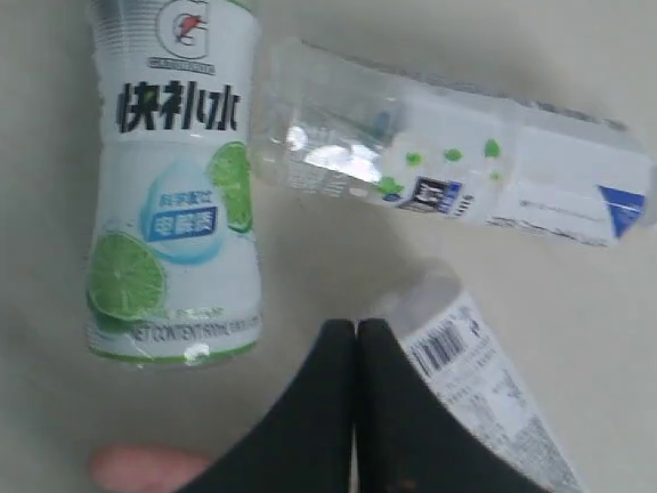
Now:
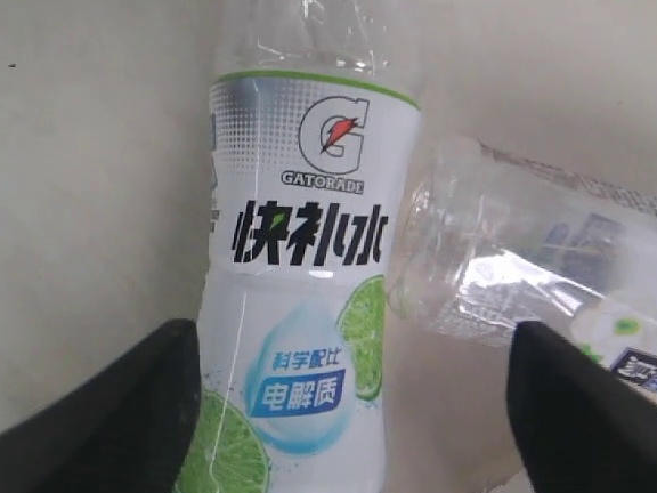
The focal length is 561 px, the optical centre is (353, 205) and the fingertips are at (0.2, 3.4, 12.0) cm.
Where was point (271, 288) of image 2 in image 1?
[151, 148]
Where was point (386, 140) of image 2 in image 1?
[227, 34]
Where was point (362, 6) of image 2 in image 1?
out of view
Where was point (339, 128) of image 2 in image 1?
[187, 23]
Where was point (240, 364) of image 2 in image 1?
[134, 206]
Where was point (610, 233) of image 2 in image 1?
[396, 95]
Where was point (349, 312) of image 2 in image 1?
[216, 165]
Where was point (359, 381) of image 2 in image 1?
[230, 217]
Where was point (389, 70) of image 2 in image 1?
out of view
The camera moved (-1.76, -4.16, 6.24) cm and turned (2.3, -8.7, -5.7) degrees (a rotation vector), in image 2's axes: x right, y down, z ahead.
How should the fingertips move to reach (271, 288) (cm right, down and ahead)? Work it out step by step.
Match in image 1: (151, 148)
Lens distortion: small
Corrected for the turn = (151, 148) rotated by (-2.3, 8.7, 5.7) degrees = (249, 158)
Parallax in y = 158 - 288 = -130 px
Pixels from centre = 158 - 205 = -47 px
Depth = (focal length * move down - pixels from centre * move ahead) / parallax = (561 * (-4.16) - (-47) * 6.24) / (-130) = (-2333.76 - (-293.28)) / (-130) = -2040.48 / (-130) = 15.7 cm
Right of the camera = (x - centre x) * depth / focal length = (271 - 353) * 15.7 / 561 = -2.3 cm
Down from the camera = (y - centre y) * depth / focal length = (288 - 205) * 15.7 / 561 = 2.3 cm
Offset = (right, down, depth) - fingertips = (-2.3, 2.3, 15.7) - (0.2, 3.4, 12.0) = (-2.5, -1.1, 3.7) cm
If I closed now, would that point be between the fingertips? no
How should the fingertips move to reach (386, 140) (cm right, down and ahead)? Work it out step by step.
Match in image 1: (227, 34)
Lens distortion: small
Corrected for the turn = (227, 34) rotated by (-2.3, 8.7, 5.7) degrees = (331, 54)
Parallax in y = 54 - 140 = -86 px
Pixels from centre = 54 - 205 = -151 px
Depth = (focal length * move down - pixels from centre * move ahead) / parallax = (561 * (-4.16) - (-151) * 6.24) / (-86) = (-2333.76 - (-942.24)) / (-86) = -1391.52 / (-86) = 16.2 cm
Right of the camera = (x - centre x) * depth / focal length = (386 - 353) * 16.2 / 561 = 1.0 cm
Down from the camera = (y - centre y) * depth / focal length = (140 - 205) * 16.2 / 561 = -1.9 cm
Offset = (right, down, depth) - fingertips = (1.0, -1.9, 16.2) - (0.2, 3.4, 12.0) = (0.8, -5.3, 4.2) cm
If I closed now, would that point be between the fingertips? no
